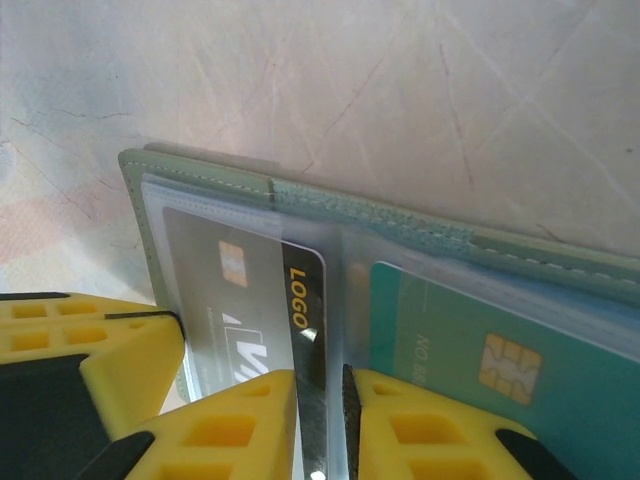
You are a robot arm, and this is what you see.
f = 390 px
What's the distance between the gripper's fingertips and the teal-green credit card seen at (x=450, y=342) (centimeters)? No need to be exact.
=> 4
